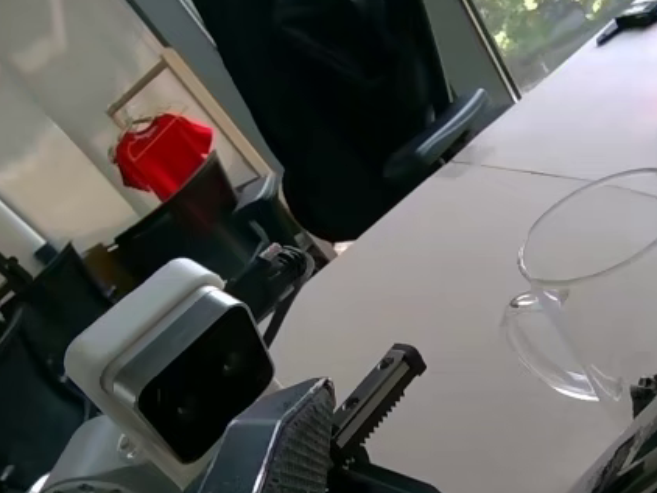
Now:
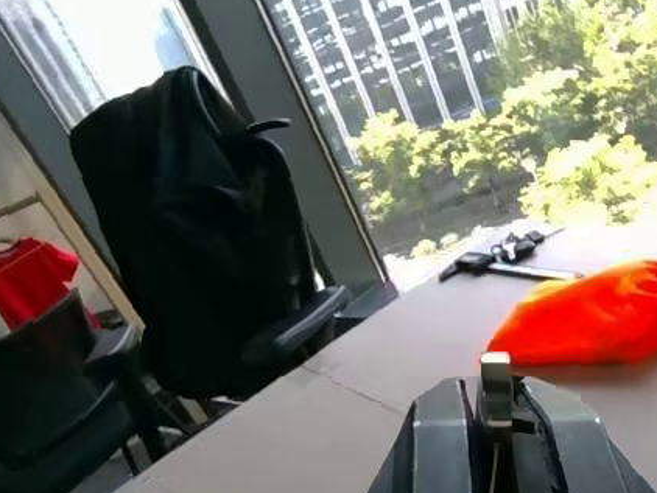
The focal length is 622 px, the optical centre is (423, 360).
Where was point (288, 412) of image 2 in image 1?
[438, 215]
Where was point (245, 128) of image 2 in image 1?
out of view
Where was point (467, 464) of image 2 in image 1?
on the gripper
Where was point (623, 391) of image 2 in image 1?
out of view
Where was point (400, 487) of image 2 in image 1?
on the gripper
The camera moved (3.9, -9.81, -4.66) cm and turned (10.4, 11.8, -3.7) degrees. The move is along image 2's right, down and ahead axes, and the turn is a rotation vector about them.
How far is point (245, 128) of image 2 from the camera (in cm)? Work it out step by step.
In image 1: out of view, so can't triangulate
Depth ~ 97.7 cm
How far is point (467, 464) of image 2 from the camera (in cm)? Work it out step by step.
In image 1: it moves with the camera, so can't triangulate
Depth ~ 7.2 cm
